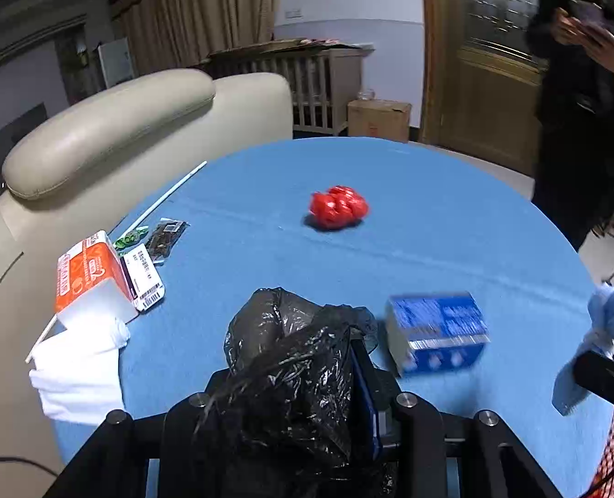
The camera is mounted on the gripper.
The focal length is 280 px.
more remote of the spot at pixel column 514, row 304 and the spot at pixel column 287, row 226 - The spot at pixel column 287, row 226.
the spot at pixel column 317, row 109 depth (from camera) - 189.1 centimetres.
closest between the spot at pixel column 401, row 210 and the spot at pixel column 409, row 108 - The spot at pixel column 401, row 210.
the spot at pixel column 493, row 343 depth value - 23.2 centimetres.
